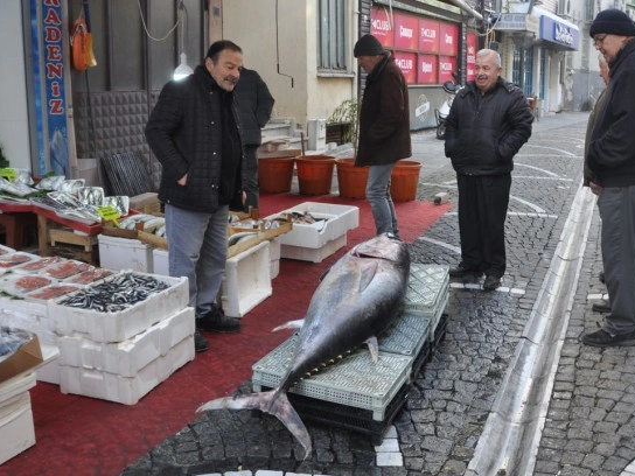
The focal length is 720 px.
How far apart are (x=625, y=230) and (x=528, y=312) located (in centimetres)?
127

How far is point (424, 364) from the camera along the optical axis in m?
4.71

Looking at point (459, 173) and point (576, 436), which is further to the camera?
point (459, 173)

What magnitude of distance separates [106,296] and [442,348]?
2.32 m

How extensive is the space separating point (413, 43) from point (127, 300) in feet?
57.6

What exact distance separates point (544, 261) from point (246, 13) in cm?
833

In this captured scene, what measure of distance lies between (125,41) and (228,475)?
251 inches

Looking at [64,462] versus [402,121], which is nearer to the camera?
[64,462]

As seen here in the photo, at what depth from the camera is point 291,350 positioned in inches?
163

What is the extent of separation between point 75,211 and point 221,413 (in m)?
2.73

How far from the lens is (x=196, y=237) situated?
15.9 feet

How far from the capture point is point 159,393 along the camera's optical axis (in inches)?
168

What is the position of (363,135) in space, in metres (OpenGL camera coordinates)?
(0.46, 1.01, -7.06)

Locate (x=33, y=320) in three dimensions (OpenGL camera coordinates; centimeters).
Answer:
(-167, -48, -429)

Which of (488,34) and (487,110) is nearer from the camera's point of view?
(487,110)

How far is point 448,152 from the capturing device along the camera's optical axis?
637 cm

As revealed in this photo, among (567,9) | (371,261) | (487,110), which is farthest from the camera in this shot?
(567,9)

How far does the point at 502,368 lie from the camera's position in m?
4.77

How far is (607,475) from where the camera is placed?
3.45 m

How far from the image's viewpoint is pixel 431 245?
799 centimetres

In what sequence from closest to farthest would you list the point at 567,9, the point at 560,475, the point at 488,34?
the point at 560,475, the point at 488,34, the point at 567,9

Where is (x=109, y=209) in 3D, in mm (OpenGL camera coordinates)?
(-1756, 241, -6135)

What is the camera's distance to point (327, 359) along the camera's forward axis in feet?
12.8
